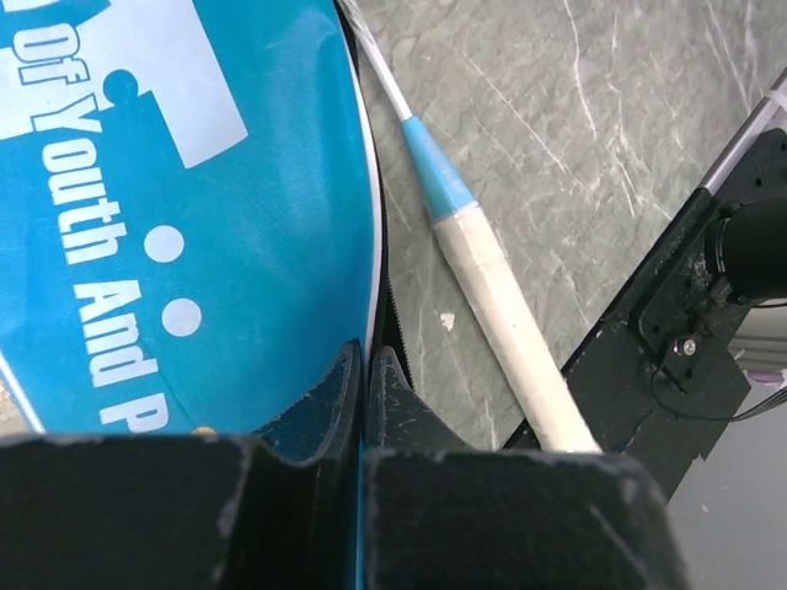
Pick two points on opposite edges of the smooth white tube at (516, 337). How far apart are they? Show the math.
Real span ~ 2.7 cm
Endpoints: (492, 350), (538, 327)
Apparent span = sqrt((538 - 492)**2 + (350 - 327)**2) = 51 px
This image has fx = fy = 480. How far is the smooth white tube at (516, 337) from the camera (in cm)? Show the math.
Distance from the camera = focal length * real span / apparent span = 480 * 2.7 / 51 = 25.4 cm
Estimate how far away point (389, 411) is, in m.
0.09
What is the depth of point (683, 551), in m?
0.30
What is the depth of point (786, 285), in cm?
28.1
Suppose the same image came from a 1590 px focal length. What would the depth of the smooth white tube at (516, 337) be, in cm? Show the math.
Distance from the camera = focal length * real span / apparent span = 1590 * 2.7 / 51 = 84.2 cm
